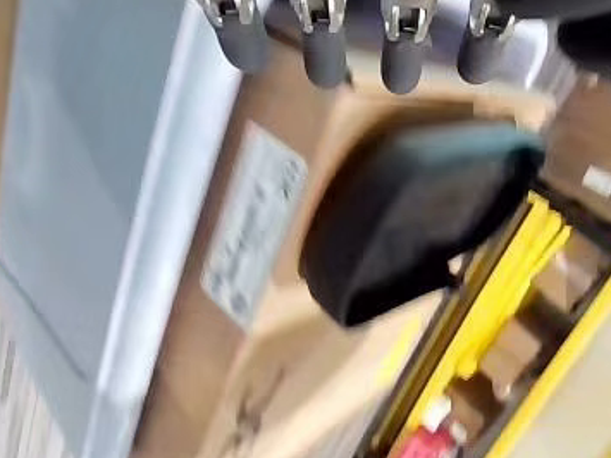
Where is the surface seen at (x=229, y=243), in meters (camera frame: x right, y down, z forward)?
(-0.045, 0.009, 0.333)

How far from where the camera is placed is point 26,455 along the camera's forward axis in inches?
44.62

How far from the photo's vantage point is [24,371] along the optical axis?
1000mm

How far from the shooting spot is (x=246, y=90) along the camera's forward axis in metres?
0.304

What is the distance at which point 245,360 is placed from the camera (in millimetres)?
357

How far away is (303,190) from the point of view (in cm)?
29.9

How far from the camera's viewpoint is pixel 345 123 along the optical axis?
0.289m

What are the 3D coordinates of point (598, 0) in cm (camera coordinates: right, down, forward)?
(3.6, -2.8, 6.2)

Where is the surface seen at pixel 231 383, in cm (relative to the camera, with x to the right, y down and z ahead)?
(-4.7, 10.1, 36.6)

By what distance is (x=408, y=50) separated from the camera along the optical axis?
0.492 ft

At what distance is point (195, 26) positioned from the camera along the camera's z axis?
11.18 inches

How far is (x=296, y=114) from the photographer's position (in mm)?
292
